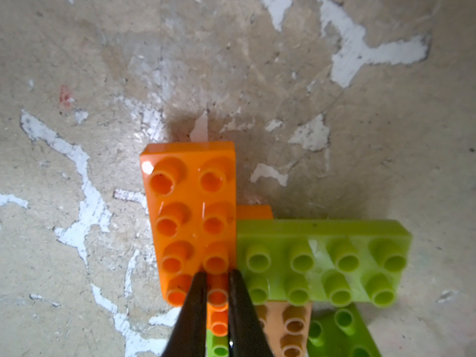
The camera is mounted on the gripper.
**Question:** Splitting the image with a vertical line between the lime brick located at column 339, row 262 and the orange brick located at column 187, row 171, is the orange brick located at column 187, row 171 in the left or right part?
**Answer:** left

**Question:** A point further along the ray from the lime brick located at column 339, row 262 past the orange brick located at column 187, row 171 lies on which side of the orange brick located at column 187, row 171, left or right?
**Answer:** left

